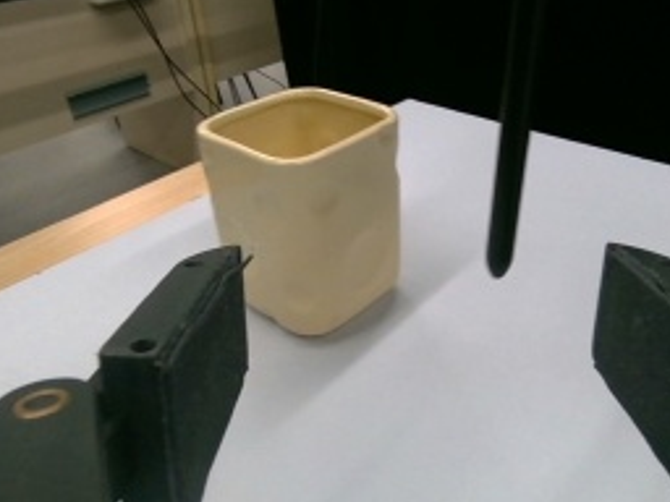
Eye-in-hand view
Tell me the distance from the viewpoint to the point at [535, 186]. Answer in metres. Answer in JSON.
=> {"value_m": 0.433}
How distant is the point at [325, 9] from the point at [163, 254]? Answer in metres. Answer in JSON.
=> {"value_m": 1.125}
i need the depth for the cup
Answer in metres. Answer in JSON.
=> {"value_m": 0.258}
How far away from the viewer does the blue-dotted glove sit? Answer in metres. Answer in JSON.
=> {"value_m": null}
